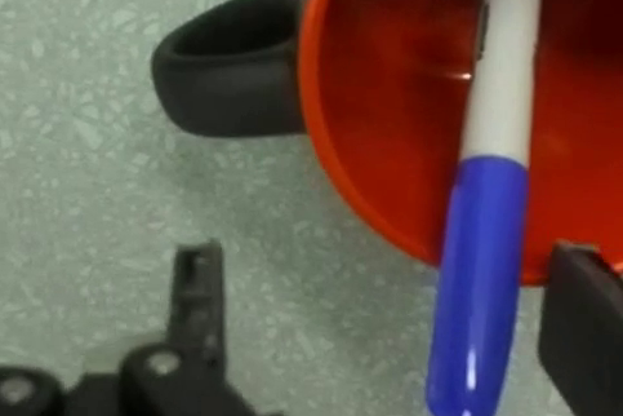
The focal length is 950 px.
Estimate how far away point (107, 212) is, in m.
0.27
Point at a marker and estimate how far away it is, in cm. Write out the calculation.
Pixel: (489, 271)
Opposite edges: (459, 153), (528, 162)
Size in the image = √((528 − 459)² + (162 − 153)²) = 70 px
Real size ≈ 1.2 cm
Distance = focal length × real size ÷ size in the image = 950 × 1.2 ÷ 70 = 16.3 cm
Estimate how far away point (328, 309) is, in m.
0.28
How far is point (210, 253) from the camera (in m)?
0.16
